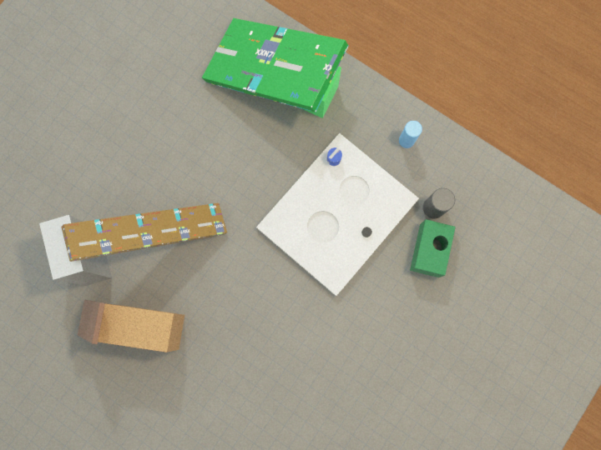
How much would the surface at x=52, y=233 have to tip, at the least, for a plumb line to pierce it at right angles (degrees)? 0
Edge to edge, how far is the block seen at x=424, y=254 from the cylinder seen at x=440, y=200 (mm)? 12
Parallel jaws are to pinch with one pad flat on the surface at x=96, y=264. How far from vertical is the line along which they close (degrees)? 90
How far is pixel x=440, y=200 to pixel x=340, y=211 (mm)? 148
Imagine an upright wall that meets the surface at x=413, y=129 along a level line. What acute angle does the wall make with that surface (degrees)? 90
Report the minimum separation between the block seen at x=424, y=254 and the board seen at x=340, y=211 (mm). 26
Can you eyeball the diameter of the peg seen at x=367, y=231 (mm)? 15
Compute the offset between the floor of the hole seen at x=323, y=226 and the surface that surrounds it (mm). 6
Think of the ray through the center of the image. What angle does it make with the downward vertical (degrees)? 9
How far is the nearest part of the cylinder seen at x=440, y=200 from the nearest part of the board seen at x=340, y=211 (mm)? 10
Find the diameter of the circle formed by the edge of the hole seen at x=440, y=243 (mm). 22
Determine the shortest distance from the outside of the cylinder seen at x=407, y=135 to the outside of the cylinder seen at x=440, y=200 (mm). 83
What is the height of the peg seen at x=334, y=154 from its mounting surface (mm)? 25
